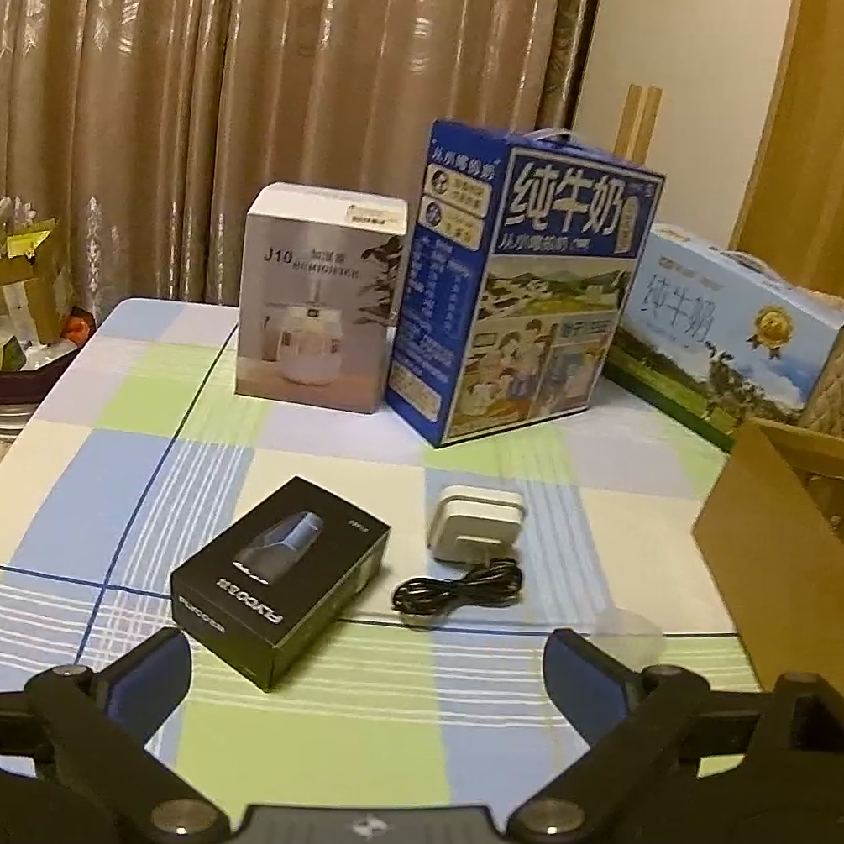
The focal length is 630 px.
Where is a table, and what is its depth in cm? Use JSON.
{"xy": [495, 752], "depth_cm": 33.8}
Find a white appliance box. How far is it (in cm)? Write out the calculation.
Position in the image: (321, 298)
Opposite edges: (239, 284), (394, 307)
Span in pixels = sqrt((394 - 239)**2 + (307 - 284)**2) = 157 px
Actual span ~ 13.6 cm
Distance = focal length * actual span / span in pixels = 630 * 13.6 / 157 = 54.6 cm
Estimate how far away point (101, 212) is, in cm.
141.5
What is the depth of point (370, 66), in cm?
126.0
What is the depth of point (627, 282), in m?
0.576
